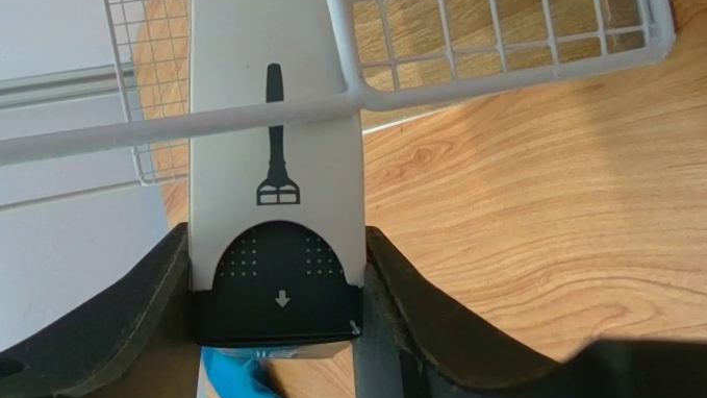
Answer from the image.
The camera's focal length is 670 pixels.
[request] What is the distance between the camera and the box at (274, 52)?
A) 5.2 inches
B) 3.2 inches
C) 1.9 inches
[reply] A
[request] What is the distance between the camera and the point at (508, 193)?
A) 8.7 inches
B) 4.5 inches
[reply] A
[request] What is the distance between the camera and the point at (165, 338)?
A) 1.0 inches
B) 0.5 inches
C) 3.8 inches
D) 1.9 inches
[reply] C
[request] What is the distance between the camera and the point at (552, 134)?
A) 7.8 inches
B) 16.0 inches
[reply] A
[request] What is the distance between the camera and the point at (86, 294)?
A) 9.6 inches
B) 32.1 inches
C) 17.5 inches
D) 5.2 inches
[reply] B
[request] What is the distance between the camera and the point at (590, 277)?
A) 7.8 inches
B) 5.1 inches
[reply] A
